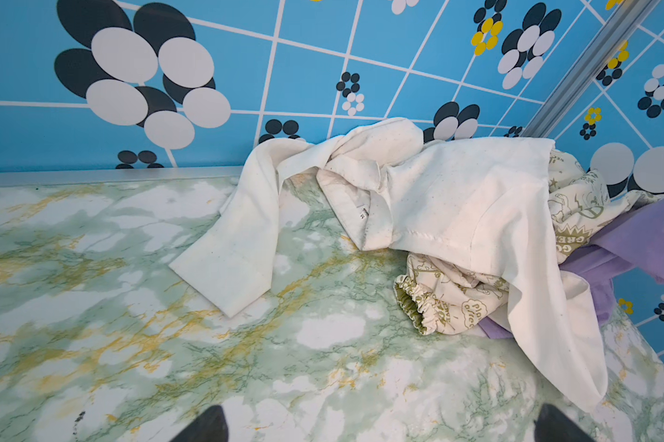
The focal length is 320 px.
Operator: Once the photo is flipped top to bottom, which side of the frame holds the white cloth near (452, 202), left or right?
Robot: right
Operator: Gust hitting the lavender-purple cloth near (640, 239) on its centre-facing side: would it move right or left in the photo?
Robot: right
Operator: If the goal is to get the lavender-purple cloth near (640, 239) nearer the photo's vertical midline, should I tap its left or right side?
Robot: right
